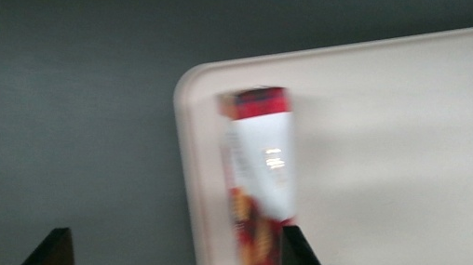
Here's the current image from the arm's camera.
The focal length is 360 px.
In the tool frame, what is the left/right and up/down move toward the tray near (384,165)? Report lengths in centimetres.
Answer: It's 19 cm right and 3 cm down.
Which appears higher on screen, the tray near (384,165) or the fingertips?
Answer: The tray near (384,165) is higher in the camera image.
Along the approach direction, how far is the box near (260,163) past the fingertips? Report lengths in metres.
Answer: Close to 0.08 m.
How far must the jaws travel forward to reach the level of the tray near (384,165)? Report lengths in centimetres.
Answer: Estimated 18 cm.
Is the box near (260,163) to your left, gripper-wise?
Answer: no
